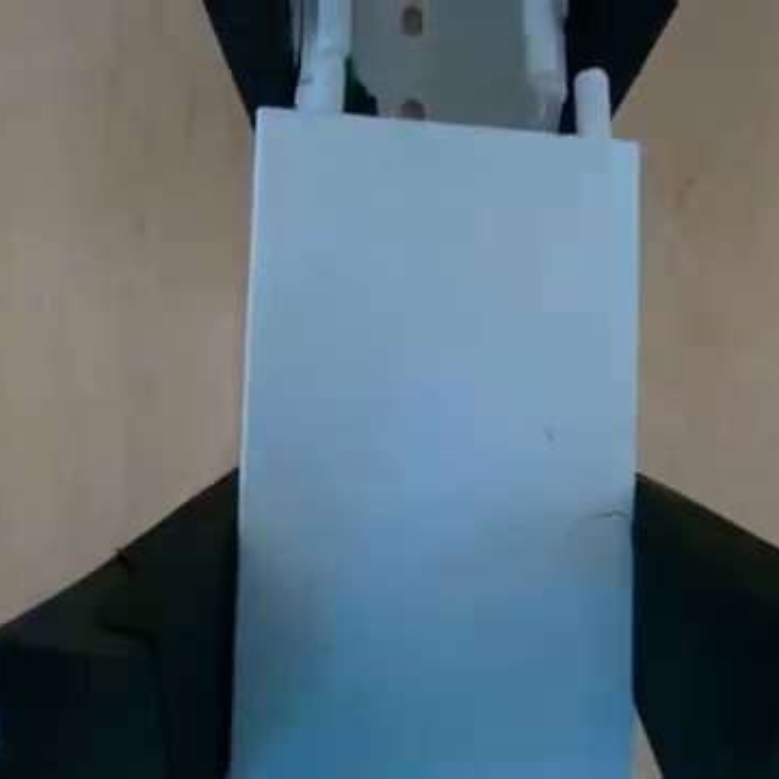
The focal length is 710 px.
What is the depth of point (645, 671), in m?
0.09
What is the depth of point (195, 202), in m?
0.14
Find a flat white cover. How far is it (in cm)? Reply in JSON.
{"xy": [440, 390], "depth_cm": 8.6}
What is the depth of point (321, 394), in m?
0.08
